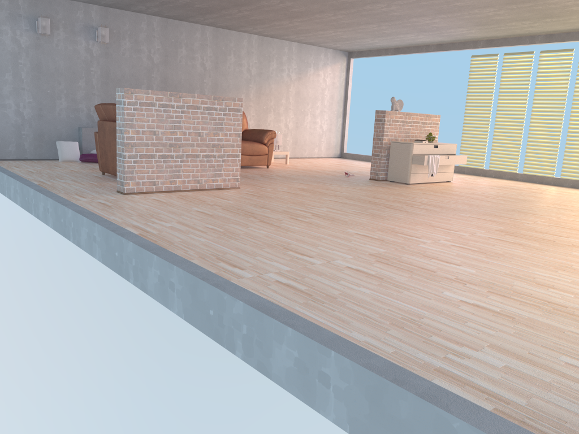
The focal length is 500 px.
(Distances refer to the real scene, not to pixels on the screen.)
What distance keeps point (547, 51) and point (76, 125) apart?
788 centimetres

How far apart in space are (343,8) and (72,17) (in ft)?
13.8

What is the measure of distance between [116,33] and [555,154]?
24.9ft

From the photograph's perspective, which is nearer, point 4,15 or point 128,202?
point 128,202

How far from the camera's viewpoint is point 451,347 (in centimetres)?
196

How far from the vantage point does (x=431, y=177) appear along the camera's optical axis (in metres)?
7.68

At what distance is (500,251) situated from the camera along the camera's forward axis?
3.59 metres

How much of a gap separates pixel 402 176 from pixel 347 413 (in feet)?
20.3

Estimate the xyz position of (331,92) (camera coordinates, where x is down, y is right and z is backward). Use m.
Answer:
(-2.89, 0.98, -11.61)

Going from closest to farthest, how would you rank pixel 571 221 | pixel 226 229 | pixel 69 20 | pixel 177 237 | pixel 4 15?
pixel 177 237, pixel 226 229, pixel 571 221, pixel 4 15, pixel 69 20

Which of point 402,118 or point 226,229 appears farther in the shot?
point 402,118

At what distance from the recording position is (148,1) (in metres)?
7.53

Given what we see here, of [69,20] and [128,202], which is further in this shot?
[69,20]

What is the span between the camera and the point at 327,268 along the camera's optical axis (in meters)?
2.94

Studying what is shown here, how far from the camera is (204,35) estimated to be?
931 centimetres

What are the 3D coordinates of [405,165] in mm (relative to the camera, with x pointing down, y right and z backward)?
(-760, 1700, -7370)

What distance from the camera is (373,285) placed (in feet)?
8.74

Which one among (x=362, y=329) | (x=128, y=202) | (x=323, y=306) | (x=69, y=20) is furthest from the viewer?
(x=69, y=20)

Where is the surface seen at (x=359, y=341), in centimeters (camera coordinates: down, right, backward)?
(49, 28, -197)

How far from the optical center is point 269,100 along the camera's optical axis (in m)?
10.5

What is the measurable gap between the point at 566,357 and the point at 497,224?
2.88m

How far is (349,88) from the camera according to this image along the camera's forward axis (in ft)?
38.8

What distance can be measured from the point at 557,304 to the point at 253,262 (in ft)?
5.37
